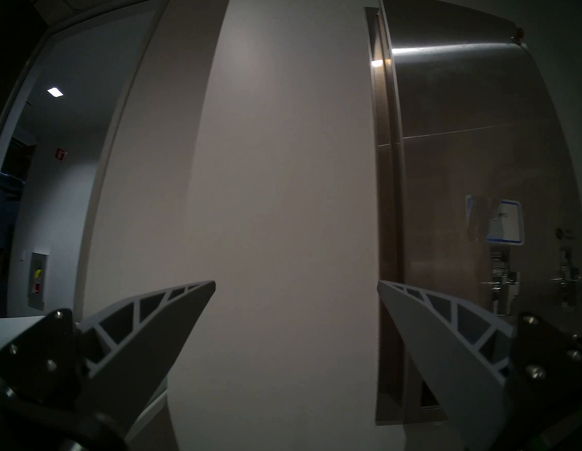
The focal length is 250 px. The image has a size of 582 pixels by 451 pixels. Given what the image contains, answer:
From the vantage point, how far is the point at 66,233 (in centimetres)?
232.7

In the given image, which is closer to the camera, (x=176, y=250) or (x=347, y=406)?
(x=347, y=406)

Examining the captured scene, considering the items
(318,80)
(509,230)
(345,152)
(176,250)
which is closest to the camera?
(509,230)

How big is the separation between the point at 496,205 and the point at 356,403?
0.309m

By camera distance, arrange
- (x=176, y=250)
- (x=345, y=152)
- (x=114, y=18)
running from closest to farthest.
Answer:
(x=345, y=152) < (x=176, y=250) < (x=114, y=18)

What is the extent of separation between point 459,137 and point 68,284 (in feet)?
10.641

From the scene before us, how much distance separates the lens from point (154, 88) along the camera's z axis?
29.09 inches

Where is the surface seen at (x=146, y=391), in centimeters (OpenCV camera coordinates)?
(-4.5, 5.2, 6.9)

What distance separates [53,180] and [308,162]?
355.5cm

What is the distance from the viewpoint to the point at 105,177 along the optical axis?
692 millimetres

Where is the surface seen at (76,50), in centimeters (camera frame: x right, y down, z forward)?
(-174.4, -139.8, 152.9)

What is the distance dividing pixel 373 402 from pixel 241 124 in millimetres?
438

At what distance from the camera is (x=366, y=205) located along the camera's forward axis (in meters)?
0.346

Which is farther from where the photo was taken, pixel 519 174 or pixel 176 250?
pixel 176 250

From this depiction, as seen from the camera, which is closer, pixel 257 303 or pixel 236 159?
pixel 257 303

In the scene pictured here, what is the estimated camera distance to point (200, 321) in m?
0.331

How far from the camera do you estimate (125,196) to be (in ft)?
2.200

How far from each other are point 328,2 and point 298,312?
58.1 centimetres

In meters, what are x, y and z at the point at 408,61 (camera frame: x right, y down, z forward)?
(0.174, -0.242, 0.330)

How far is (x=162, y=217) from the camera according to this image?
0.646 m

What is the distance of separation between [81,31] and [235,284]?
1.776 m

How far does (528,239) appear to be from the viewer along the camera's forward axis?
0.884 ft

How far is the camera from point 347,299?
32.3 centimetres
